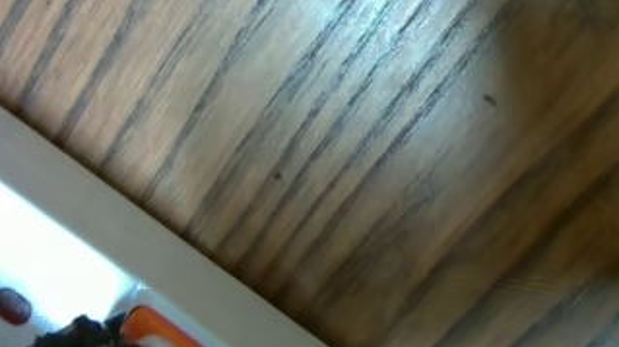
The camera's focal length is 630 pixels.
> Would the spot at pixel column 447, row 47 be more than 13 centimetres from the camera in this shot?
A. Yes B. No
B
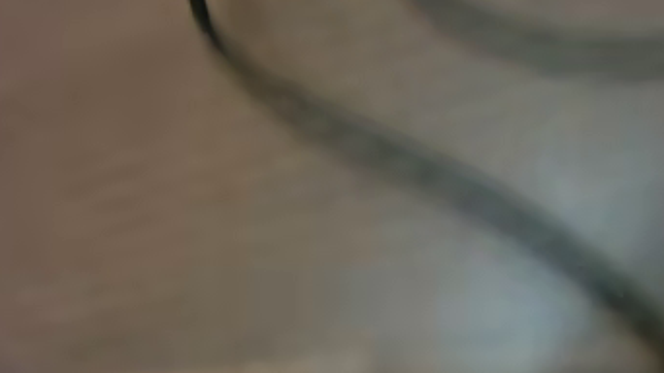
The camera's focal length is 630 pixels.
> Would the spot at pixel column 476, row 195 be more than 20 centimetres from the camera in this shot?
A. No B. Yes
A
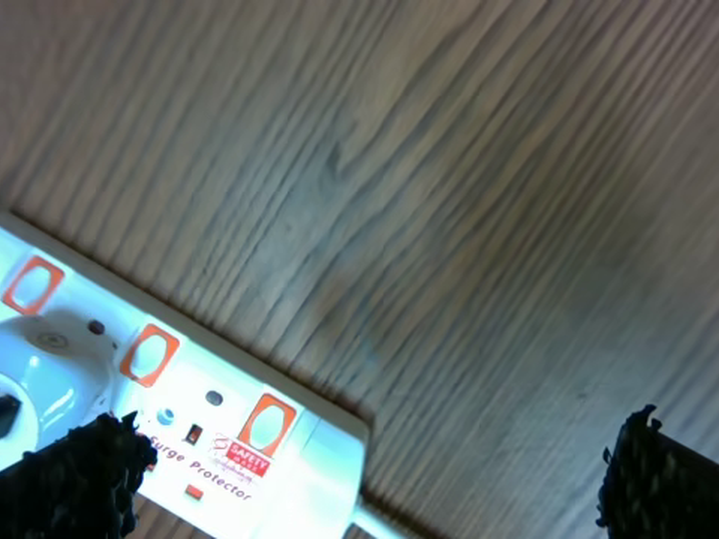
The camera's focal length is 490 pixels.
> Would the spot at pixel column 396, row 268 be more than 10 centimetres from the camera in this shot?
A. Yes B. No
A
